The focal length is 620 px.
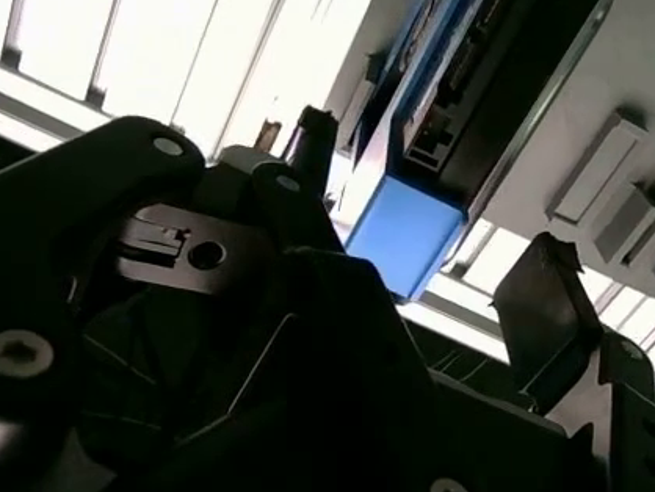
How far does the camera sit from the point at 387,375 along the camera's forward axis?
0.08 metres

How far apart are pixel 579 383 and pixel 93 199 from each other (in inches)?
3.50

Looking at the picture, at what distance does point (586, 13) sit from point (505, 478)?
8.9 centimetres

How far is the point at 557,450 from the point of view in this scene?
85mm

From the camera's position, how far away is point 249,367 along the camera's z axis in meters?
0.09

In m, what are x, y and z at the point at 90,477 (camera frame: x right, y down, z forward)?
(-0.024, 0.023, 0.064)

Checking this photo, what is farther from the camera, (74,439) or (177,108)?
(177,108)

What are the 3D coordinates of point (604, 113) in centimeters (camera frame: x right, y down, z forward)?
(12.4, -6.0, 26.8)

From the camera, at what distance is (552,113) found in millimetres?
270

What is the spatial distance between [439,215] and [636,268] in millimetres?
211

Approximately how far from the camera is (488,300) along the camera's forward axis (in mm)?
335

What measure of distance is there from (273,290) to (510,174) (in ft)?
0.71

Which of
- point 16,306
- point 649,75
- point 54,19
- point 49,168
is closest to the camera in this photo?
point 16,306

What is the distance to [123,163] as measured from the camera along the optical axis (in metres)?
0.10

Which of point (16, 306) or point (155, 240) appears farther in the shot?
point (155, 240)

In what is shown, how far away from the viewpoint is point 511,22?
0.392 ft

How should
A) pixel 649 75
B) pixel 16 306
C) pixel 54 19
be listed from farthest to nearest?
pixel 54 19 → pixel 649 75 → pixel 16 306

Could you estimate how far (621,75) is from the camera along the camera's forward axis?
10.21 inches

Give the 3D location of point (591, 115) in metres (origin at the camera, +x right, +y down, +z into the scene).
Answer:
(0.119, -0.059, 0.268)

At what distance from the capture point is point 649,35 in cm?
25.0

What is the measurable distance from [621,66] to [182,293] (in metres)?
0.23

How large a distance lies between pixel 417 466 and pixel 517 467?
22mm

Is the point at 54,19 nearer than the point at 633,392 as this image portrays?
No
